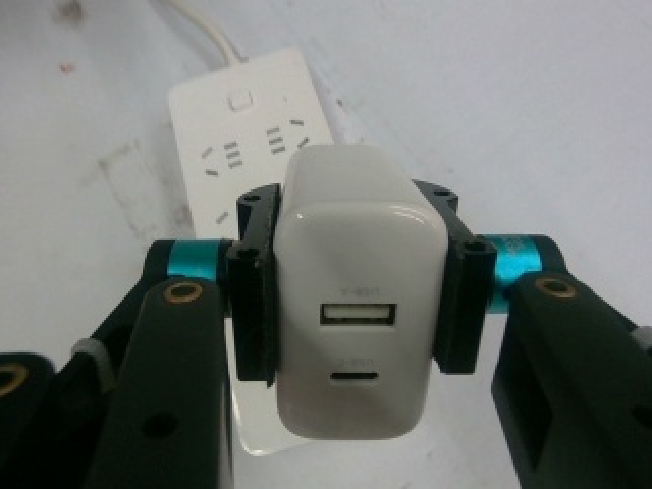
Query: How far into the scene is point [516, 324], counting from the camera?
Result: Maybe 7.7 cm.
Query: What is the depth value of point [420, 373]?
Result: 9.4 cm from the camera.
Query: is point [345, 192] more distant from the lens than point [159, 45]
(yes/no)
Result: No
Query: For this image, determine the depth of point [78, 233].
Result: I'd estimate 27.5 cm.
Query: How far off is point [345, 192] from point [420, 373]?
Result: 4.1 cm
